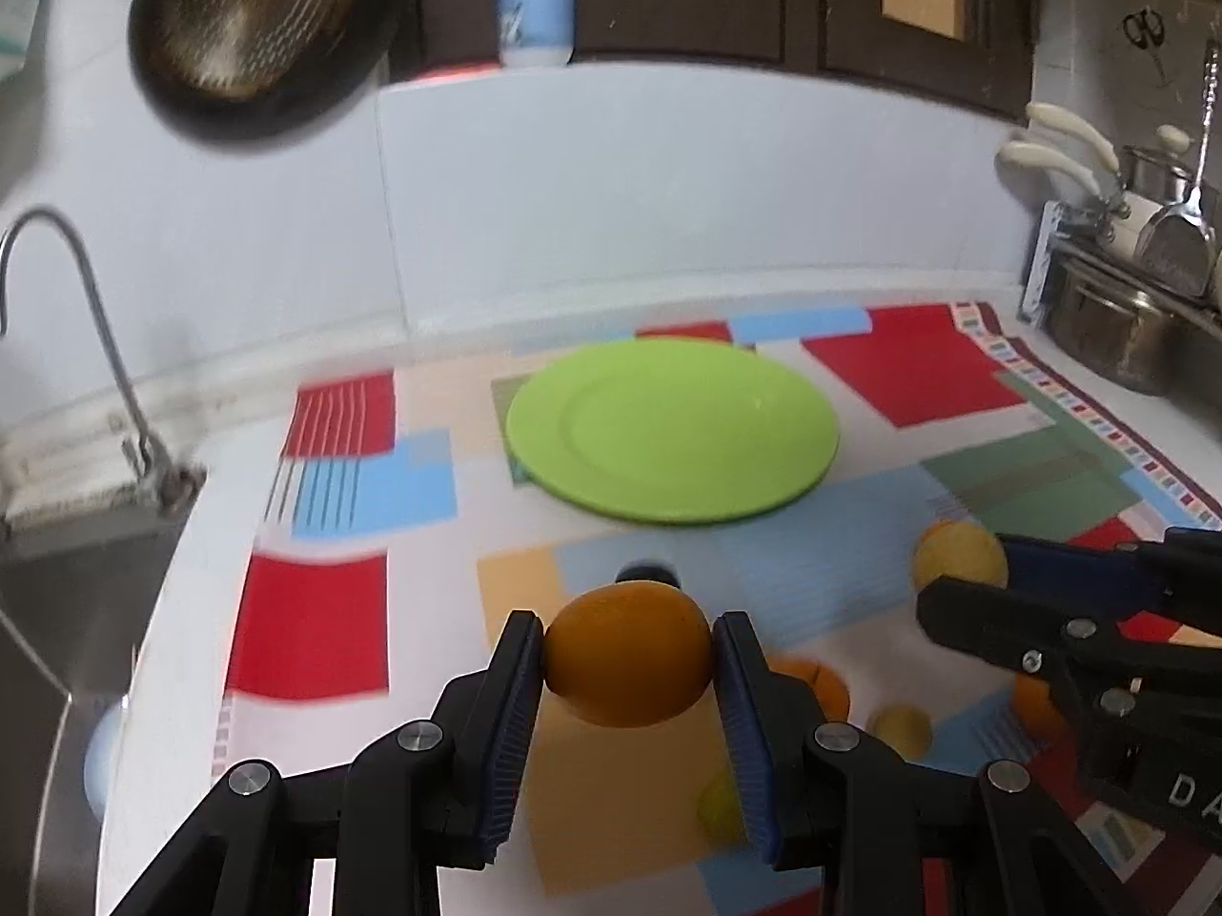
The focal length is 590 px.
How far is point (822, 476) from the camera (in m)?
0.35
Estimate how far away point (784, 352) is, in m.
0.49
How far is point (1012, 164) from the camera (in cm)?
49.7
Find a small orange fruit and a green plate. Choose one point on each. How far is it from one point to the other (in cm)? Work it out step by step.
Small orange fruit: pixel (1033, 706), depth ≈ 19.1 cm
Green plate: pixel (668, 431), depth ≈ 38.8 cm
Difference across the image ≈ 19.3 cm
Depth difference = 38.8 - 19.1 = 19.7 cm
Total distance = √(difference across the image² + depth difference²) = √(19.3² + 19.7²) = 27.6 cm
